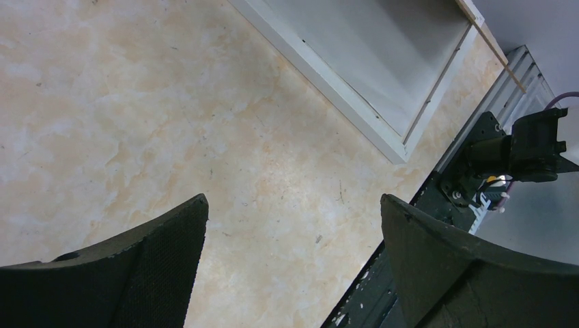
Taking depth into account, point column 448, row 49 and point column 257, row 228 are 17.2in apart.
The distance between the lens and point column 34, row 199 is 10.3in.
The image puts point column 388, row 19 at a depth of 17.9in.
